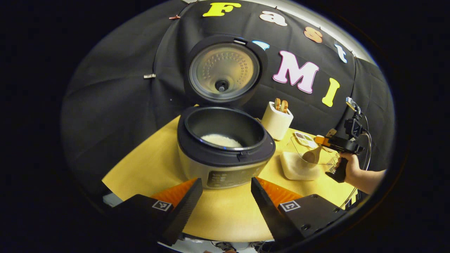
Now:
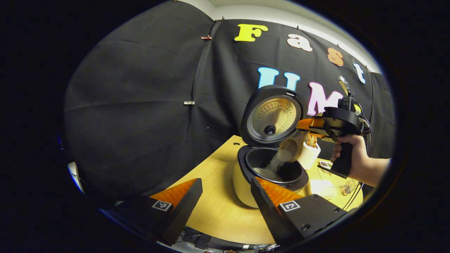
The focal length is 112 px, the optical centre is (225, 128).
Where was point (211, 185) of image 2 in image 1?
[159, 158]
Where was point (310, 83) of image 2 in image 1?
[281, 51]
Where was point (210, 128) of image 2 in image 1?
[172, 101]
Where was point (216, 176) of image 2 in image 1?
[165, 148]
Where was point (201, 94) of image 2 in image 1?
[162, 66]
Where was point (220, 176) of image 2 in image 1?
[170, 148]
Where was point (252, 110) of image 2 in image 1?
[193, 61]
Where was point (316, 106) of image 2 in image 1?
[287, 73]
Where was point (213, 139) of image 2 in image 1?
[177, 111]
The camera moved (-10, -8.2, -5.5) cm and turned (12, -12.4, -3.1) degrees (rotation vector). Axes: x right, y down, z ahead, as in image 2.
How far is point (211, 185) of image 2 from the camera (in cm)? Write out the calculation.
In image 1: (159, 158)
Lens distortion: too large to triangulate
Depth by eye ≈ 38.0 cm
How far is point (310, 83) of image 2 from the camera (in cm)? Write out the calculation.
In image 1: (281, 51)
Lens distortion: too large to triangulate
Depth by eye ≈ 59.9 cm
